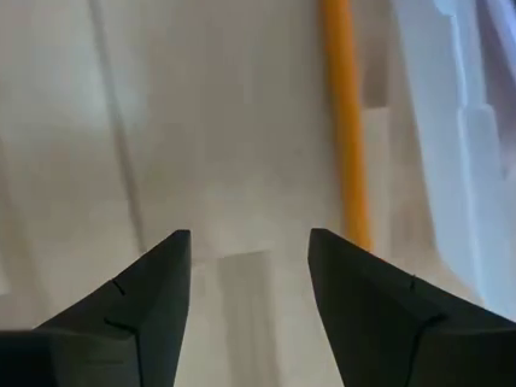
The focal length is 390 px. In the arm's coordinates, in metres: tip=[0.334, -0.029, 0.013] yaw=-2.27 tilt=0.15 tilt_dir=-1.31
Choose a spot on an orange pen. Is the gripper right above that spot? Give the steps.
Orange pen: pixel (335, 4)
Where the gripper would land: (248, 221)
Error right in the picture ≈ 0.025 m
Error up in the picture ≈ 0.068 m
Picture right, in the arm's axes = (cos(yaw), sin(yaw)) = (cos(-2.27), sin(-2.27)) = (-0.644, -0.765)
Picture up, in the arm's axes = (-sin(yaw), cos(yaw)) = (0.765, -0.644)
Move = error right × picture right + error up × picture up = 0.025 × (-0.644, -0.765) + 0.068 × (0.765, -0.644) = (0.036, -0.063) m
Target = tip + move = (0.334, -0.029) + (0.036, -0.063) = (0.370, -0.092) m
Length of the move = √(0.036² + (-0.063)²) = 0.073 m
Lined up (within 0.02 m)? 0.073 ≥ 0.02, so no
